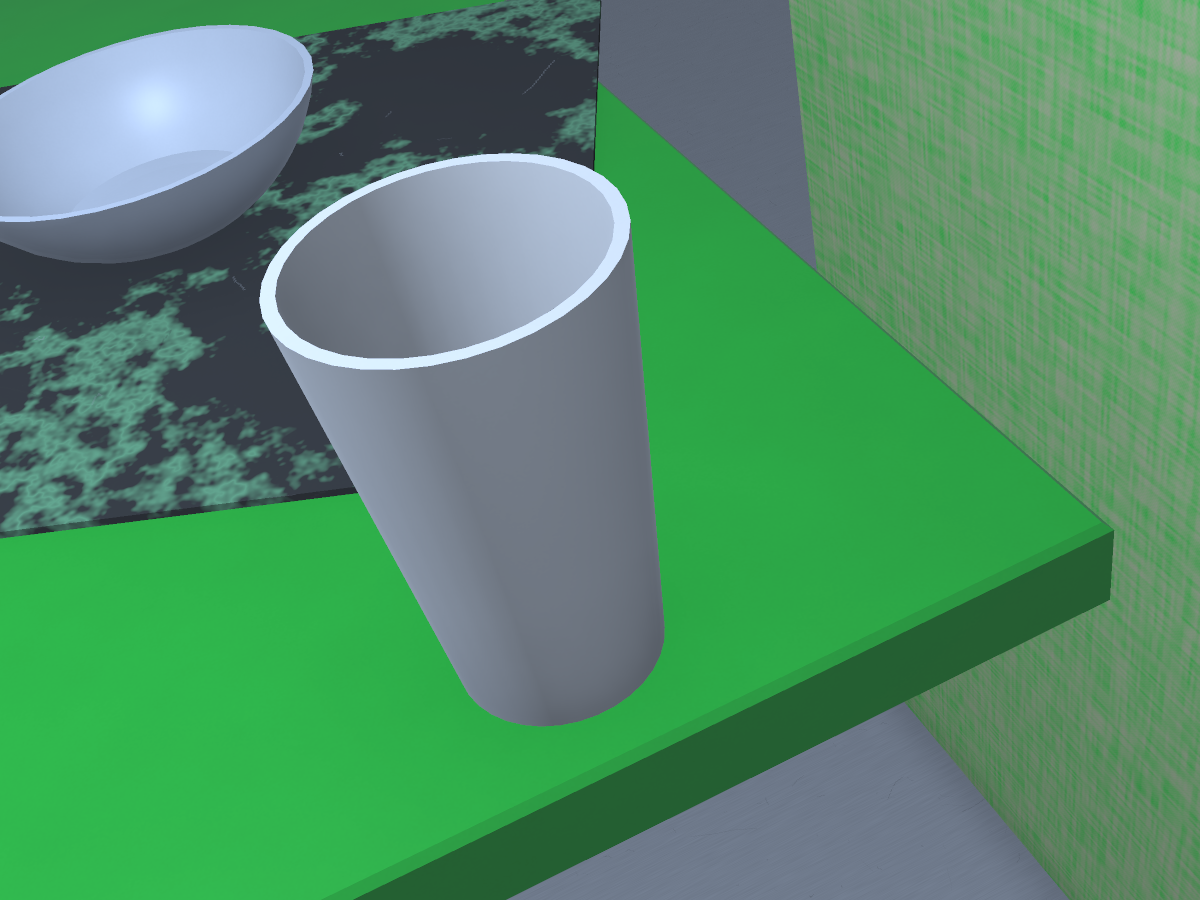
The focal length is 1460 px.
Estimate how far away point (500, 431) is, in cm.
25.6
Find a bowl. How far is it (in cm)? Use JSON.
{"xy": [149, 141], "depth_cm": 55.9}
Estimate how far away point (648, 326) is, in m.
0.43
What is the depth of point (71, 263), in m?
0.52
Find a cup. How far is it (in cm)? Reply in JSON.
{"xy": [492, 426], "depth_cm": 25.4}
